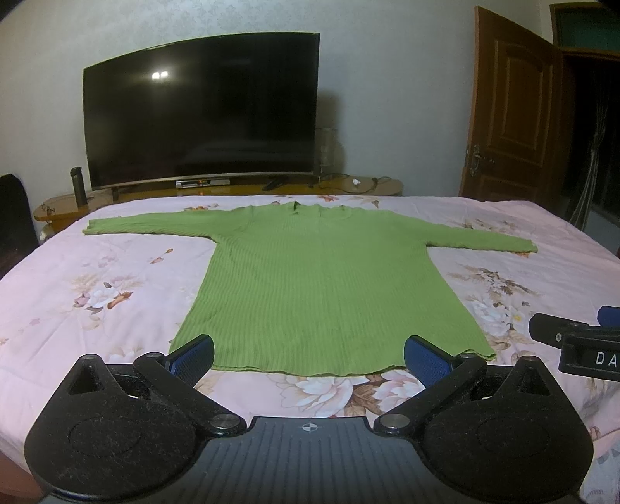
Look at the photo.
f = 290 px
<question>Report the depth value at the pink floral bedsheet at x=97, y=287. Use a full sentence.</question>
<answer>The estimated depth of the pink floral bedsheet at x=97, y=287 from the camera is 0.439 metres.</answer>
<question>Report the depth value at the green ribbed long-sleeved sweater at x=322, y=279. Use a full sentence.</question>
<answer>The estimated depth of the green ribbed long-sleeved sweater at x=322, y=279 from the camera is 0.506 metres.</answer>
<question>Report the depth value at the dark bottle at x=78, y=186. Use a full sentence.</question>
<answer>The estimated depth of the dark bottle at x=78, y=186 from the camera is 1.093 metres.</answer>
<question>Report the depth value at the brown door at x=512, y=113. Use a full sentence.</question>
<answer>The estimated depth of the brown door at x=512, y=113 from the camera is 1.293 metres.</answer>
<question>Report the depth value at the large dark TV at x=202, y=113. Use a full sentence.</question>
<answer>The estimated depth of the large dark TV at x=202, y=113 from the camera is 1.134 metres.</answer>
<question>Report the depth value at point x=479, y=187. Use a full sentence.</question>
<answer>The estimated depth of point x=479, y=187 from the camera is 1.535 metres.</answer>
